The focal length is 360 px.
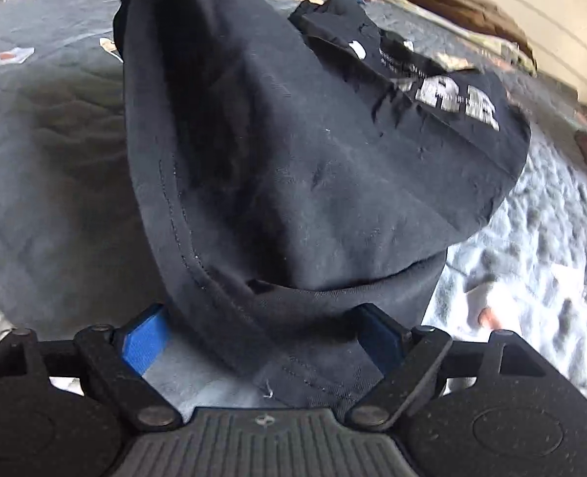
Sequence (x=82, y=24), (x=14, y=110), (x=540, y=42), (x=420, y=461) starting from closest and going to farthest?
(x=420, y=461) → (x=14, y=110) → (x=82, y=24) → (x=540, y=42)

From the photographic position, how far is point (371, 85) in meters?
0.338

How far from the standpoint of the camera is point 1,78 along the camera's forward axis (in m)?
0.260

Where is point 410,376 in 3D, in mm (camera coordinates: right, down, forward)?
(26, 31, 74)

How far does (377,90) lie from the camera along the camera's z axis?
33.7 centimetres

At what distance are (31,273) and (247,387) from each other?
0.437 feet

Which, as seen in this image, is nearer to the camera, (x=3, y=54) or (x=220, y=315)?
(x=220, y=315)

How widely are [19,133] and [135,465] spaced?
285 mm

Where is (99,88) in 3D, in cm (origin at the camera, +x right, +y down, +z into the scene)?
(-17.9, -14.0, 28.5)

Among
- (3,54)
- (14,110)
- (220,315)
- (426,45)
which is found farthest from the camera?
(426,45)

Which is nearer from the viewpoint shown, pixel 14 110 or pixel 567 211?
pixel 14 110

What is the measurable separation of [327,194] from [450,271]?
6.07 inches

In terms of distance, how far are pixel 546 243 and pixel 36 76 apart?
0.565m

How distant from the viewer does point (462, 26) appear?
1168 mm

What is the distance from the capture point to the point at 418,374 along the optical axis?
74 millimetres

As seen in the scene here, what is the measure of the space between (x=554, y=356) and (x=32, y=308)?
0.361m

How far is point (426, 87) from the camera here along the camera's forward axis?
1.354 ft

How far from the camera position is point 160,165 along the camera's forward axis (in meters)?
0.139

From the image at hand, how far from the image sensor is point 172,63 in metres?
0.134

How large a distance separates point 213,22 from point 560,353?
0.331 meters

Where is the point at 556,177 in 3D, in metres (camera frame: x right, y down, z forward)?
(0.422, -0.090, 0.463)

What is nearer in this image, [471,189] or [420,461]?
[420,461]

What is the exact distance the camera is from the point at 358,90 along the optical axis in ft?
1.104
